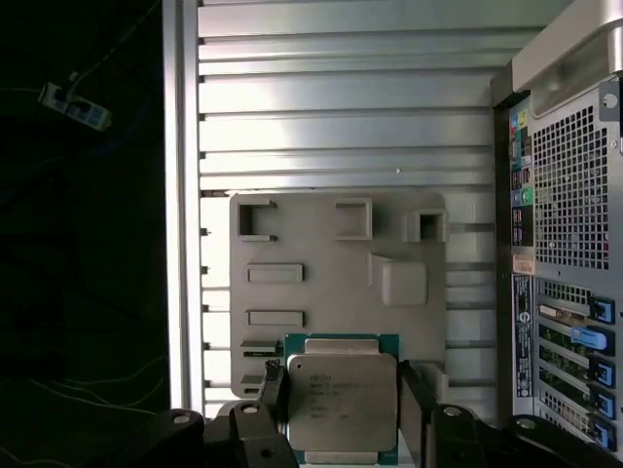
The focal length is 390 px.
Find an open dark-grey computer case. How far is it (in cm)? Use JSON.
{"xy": [565, 214], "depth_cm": 29.3}
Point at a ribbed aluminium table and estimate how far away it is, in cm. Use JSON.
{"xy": [342, 118], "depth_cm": 39.4}
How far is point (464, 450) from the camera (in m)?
0.09
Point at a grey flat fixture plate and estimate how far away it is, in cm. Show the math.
Location: (335, 277)
Opposite edges: (231, 295), (444, 289)
Size in pixels = sqrt((444 - 231)^2 + (295 - 289)^2) = 213 px
Actual size: about 21.5 cm
Distance = focal length * actual size / size in pixels = 390 * 21.5 / 213 = 39.4 cm
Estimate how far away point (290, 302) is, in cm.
38.9
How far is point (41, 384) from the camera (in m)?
1.26
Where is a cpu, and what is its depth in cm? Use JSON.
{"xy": [342, 394], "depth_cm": 14.9}
